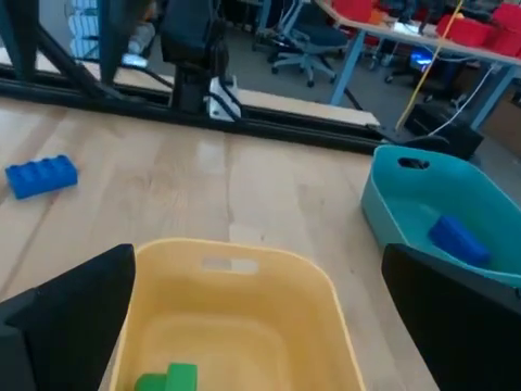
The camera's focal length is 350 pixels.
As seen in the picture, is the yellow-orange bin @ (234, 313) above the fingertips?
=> no
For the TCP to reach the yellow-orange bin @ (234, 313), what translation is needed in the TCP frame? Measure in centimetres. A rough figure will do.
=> 0 cm left, 13 cm down, 13 cm forward
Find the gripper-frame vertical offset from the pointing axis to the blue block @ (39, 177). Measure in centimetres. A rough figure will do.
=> 5 cm down
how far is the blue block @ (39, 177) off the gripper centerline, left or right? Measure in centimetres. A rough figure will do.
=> 20 cm left
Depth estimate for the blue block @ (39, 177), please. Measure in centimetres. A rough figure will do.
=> 35 cm
